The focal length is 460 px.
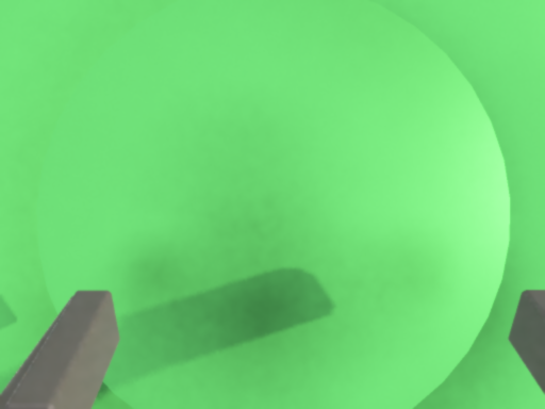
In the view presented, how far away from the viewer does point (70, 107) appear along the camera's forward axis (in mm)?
122

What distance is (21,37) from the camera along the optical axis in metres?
0.12

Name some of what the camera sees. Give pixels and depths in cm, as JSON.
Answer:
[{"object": "plate", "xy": [278, 196], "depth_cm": 12.7}]

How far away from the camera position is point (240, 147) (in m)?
0.12

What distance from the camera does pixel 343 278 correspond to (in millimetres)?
129

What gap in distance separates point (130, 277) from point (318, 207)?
0.06m

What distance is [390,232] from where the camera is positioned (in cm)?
12.9

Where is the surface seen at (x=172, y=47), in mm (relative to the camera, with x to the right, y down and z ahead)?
(-26, -42, 123)

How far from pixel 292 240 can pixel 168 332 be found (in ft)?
0.14

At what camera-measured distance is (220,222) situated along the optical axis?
12.6 cm

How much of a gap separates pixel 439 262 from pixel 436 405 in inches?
1.60

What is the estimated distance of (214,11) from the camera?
0.12 m

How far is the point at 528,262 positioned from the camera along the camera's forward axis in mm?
130

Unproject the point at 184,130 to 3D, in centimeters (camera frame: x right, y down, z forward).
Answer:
(-2.4, -2.0, 12.4)

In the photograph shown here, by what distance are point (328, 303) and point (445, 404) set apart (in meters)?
0.04
